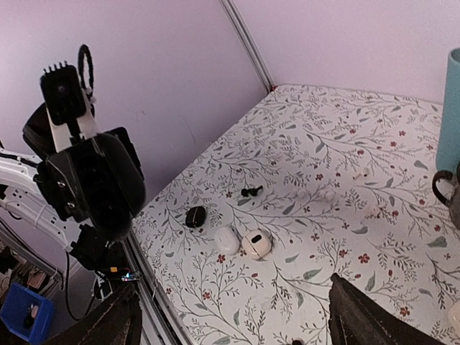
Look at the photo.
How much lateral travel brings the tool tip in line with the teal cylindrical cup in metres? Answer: About 0.339 meters right, I think.
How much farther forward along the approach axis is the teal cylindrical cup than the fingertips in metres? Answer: 0.210 meters from the fingertips.
